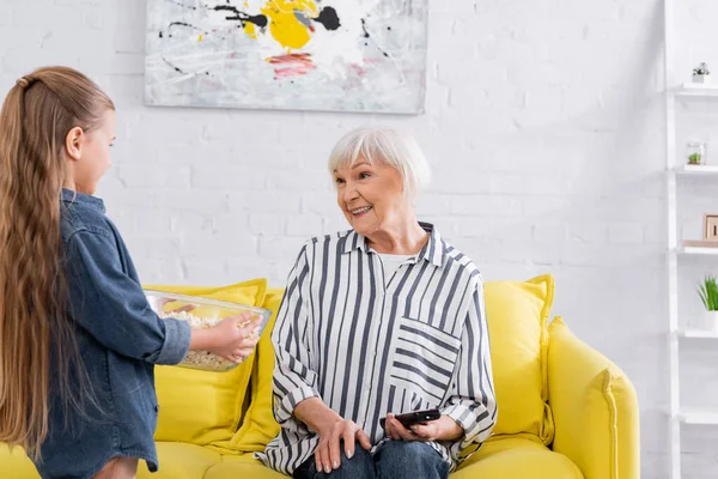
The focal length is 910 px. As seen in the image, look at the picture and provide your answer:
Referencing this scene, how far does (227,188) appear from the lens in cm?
308

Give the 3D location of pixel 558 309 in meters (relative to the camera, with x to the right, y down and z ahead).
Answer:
(0.68, 0.24, 3.09)

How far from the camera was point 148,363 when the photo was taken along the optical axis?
1647mm

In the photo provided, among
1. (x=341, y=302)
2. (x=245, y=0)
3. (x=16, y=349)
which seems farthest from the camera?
(x=245, y=0)

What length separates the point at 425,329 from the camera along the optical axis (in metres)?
2.11

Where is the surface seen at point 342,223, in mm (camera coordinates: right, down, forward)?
(-55, -55, 3084)

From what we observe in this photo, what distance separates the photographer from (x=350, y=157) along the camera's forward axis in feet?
7.07

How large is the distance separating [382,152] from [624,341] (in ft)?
4.60

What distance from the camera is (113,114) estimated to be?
1.65m

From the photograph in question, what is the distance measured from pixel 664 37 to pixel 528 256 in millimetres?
869

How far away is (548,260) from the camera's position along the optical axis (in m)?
3.10

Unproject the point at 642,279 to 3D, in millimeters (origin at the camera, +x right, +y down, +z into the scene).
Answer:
(972, 138, 3113)

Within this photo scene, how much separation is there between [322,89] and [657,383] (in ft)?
5.02

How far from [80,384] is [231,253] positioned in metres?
1.56

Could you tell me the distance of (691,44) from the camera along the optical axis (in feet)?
10.3

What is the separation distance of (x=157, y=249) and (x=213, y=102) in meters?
0.53

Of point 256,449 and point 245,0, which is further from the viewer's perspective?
point 245,0

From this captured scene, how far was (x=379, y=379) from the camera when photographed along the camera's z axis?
6.83 ft

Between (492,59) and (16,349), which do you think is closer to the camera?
(16,349)

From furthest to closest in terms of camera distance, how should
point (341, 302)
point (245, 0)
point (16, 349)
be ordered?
point (245, 0), point (341, 302), point (16, 349)

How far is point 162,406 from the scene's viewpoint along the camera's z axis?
2.38 meters

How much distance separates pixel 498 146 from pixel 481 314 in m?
1.09

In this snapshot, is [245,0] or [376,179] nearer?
[376,179]
